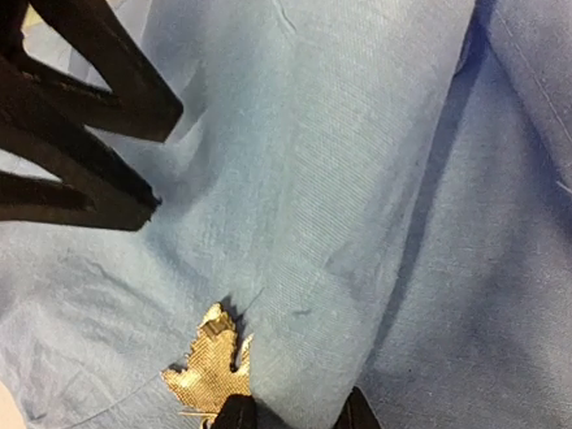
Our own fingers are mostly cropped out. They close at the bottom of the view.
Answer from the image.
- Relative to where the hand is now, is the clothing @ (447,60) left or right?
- right
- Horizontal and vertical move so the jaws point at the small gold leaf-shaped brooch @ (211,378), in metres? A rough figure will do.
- 0.02m left, 0.00m up
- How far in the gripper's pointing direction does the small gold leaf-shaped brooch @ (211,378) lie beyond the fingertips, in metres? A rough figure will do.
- ~0.01m
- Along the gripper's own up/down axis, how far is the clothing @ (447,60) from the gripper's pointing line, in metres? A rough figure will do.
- 0.07m up
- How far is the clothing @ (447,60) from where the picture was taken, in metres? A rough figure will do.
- ~0.09m
